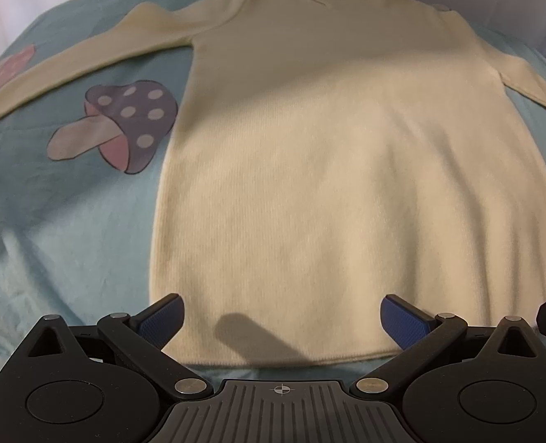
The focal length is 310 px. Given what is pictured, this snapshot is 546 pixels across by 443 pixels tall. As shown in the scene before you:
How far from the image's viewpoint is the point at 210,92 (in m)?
0.261

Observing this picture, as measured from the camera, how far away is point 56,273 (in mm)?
188

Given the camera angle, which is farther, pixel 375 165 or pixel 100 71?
pixel 100 71

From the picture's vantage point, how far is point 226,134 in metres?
0.239

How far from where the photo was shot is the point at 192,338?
170 mm

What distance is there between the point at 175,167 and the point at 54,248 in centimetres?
11.9

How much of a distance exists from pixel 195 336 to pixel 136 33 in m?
0.373

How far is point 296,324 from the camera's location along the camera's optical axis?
0.174 metres

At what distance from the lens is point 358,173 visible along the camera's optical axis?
0.721 feet

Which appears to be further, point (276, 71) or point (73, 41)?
point (73, 41)

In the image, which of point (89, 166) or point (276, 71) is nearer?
point (89, 166)

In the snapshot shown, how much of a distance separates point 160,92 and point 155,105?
0.064 feet

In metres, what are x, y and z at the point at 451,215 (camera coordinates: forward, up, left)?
(0.202, 0.005, -0.133)

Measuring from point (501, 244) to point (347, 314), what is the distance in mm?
140

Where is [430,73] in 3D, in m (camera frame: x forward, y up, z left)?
(0.289, 0.169, -0.177)

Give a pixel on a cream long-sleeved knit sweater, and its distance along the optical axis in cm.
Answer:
(342, 156), 22.8 cm

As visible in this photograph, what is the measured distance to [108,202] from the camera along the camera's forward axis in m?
0.217

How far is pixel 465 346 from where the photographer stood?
0.080m
